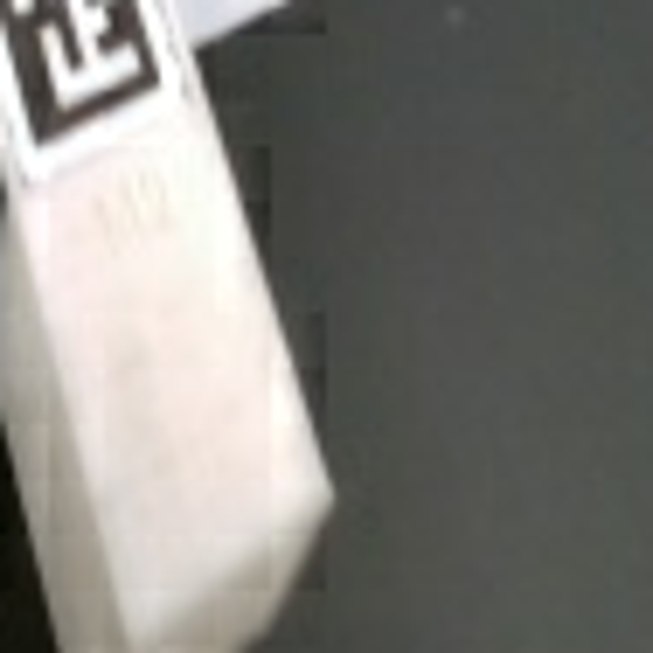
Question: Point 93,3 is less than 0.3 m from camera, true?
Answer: yep

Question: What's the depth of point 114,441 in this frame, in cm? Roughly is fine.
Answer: 14 cm or so.

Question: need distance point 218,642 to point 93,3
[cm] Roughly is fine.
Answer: Estimated: 5 cm.

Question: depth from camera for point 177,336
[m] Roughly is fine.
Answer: I'd say 0.14 m.

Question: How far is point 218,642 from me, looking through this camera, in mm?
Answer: It's about 149 mm away.

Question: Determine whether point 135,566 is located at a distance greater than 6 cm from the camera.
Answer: yep

